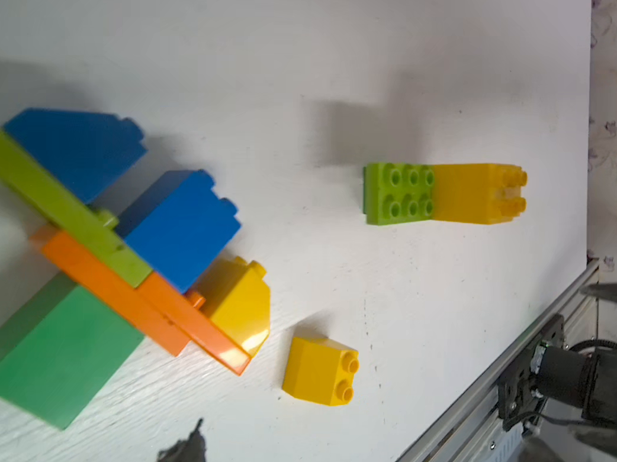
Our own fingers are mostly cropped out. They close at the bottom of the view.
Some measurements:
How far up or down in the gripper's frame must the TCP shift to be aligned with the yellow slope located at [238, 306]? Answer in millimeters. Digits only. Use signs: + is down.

23

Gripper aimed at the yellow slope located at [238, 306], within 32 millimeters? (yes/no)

No

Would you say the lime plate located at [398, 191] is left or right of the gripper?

right

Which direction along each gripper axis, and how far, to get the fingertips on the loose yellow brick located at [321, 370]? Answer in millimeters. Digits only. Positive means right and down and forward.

-24, 88, 118

